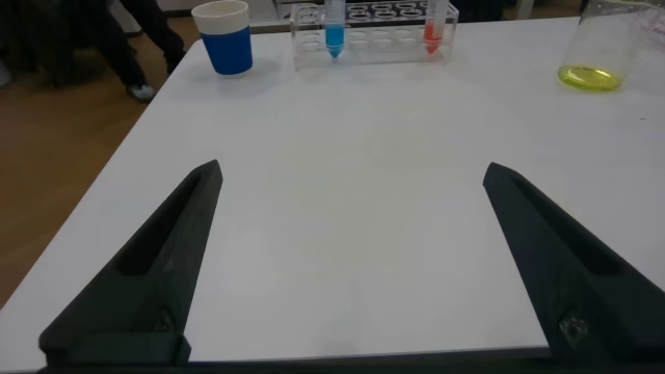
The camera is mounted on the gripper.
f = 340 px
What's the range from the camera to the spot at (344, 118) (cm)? About 41 centimeters.
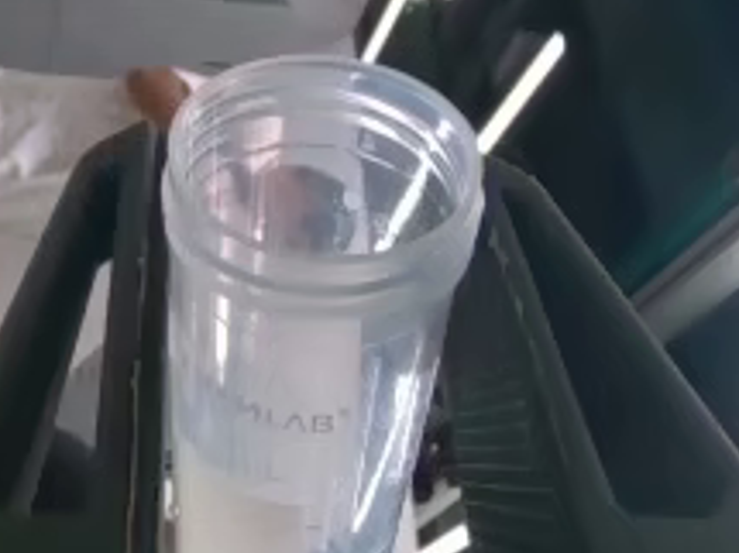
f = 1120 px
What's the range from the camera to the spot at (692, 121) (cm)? About 465 centimeters.
